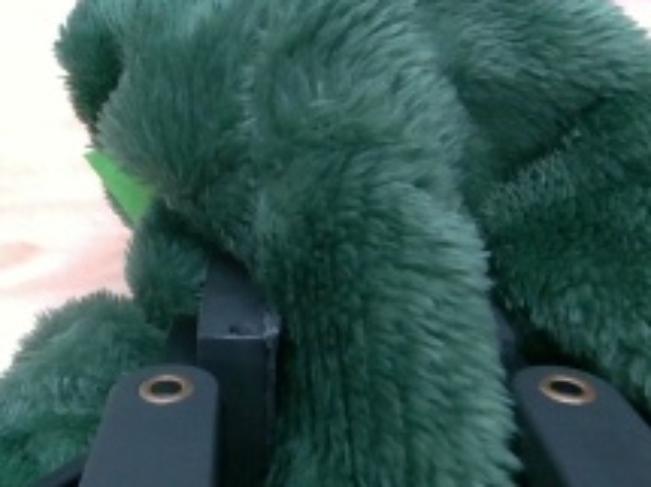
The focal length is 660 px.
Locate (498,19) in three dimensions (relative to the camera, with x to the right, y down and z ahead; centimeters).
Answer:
(2.1, -2.7, 8.2)

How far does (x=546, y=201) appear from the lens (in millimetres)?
89

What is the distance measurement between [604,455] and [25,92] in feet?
0.805

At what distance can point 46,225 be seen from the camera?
0.212 metres

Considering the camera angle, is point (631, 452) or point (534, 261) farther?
point (534, 261)

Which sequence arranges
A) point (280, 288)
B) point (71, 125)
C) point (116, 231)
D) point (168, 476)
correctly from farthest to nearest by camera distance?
point (71, 125)
point (116, 231)
point (280, 288)
point (168, 476)

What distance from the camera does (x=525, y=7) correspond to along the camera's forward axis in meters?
0.082

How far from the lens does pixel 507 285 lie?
0.092m

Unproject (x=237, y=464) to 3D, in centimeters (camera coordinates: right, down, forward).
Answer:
(-1.1, 2.7, 7.9)

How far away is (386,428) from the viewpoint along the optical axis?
6.9 centimetres

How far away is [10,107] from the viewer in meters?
0.243

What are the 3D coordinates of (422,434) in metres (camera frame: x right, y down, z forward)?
(0.010, 0.019, 0.067)

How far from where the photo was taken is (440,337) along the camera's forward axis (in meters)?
0.070

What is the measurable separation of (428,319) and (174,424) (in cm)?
2.9

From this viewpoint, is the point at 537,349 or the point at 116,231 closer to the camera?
the point at 537,349

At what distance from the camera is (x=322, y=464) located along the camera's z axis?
0.239ft

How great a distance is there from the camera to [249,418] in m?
0.078

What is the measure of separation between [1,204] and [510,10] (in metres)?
0.192

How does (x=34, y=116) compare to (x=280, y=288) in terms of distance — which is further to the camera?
(x=34, y=116)

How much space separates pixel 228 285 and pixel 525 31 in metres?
0.048

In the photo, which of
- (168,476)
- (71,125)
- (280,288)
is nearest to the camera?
(168,476)
